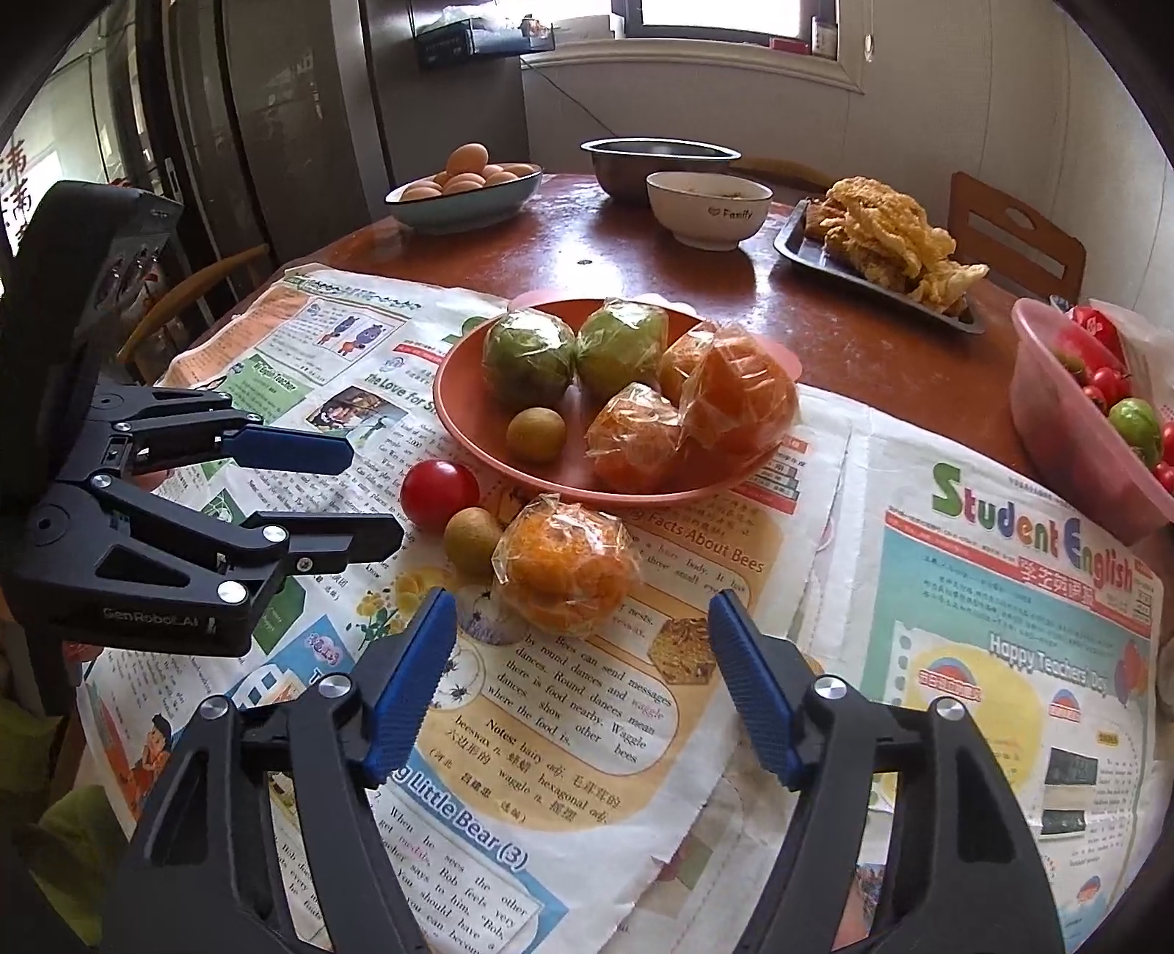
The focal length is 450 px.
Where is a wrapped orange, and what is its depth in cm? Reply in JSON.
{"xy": [564, 564], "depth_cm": 12.2}
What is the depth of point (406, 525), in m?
0.172
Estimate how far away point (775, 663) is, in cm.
8.3
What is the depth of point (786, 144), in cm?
79.3
